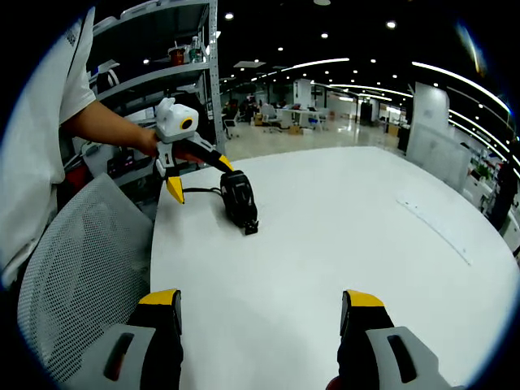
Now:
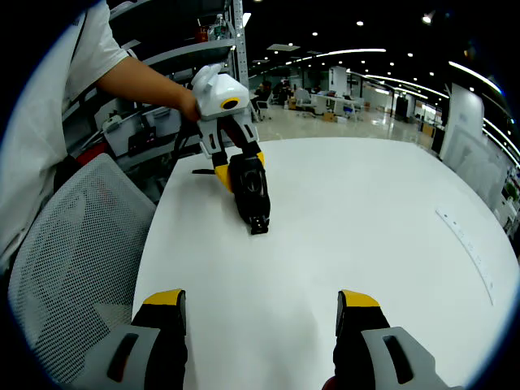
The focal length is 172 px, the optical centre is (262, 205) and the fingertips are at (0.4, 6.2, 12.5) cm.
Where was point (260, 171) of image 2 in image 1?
[247, 184]
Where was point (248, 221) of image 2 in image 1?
[240, 225]
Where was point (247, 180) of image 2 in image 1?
[238, 192]
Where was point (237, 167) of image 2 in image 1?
[227, 183]
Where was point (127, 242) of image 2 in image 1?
[132, 255]
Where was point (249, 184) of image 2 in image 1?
[240, 194]
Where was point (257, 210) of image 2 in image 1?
[247, 217]
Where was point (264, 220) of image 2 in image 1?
[253, 222]
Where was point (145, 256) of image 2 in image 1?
[153, 266]
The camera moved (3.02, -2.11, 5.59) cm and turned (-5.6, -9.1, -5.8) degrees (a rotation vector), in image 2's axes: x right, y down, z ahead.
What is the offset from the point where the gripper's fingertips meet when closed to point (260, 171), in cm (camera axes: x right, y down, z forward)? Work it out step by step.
Match in image 1: (247, 184)
Lens distortion: small
Without the rotation = (247, 184) rotated by (5.6, 9.1, 5.8) degrees = (277, 167)
Disparity in x = 277 - 260 = 17 px
Pixels from centre = 277 - 262 = 15 px
Depth = (focal length · move right - pixels from centre · move ahead) / disparity = (172 · 3.02 - 15 · 5.59) / 17 = (519.44 - 83.85) / 17 = 435.59 / 17 = 25.6 cm
Right of the camera ≈ -0.4 cm
Down from the camera ≈ -5.2 cm
From the fingertips = (right, down, depth) - fingertips = (-0.4, -5.2, 25.6) - (0.4, 6.2, 12.5) = (-0.8, -11.4, 13.1) cm
If I closed now, would that point be between the fingertips? no
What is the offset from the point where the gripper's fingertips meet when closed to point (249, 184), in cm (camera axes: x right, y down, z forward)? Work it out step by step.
Match in image 1: (240, 194)
Lens distortion: small
Without the rotation = (240, 194) rotated by (5.6, 9.1, 5.8) degrees = (269, 176)
Disparity in x = 269 - 249 = 20 px
Pixels from centre = 269 - 262 = 7 px
Depth = (focal length · move right - pixels from centre · move ahead) / disparity = (172 · 3.02 - 7 · 5.59) / 20 = (519.44 - 39.13) / 20 = 480.31 / 20 = 24.0 cm
Right of the camera ≈ -2.0 cm
Down from the camera ≈ -3.0 cm
From the fingertips = (right, down, depth) - fingertips = (-2.0, -3.0, 24.0) - (0.4, 6.2, 12.5) = (-2.4, -9.2, 11.5) cm
If I closed now, would that point be between the fingertips? no
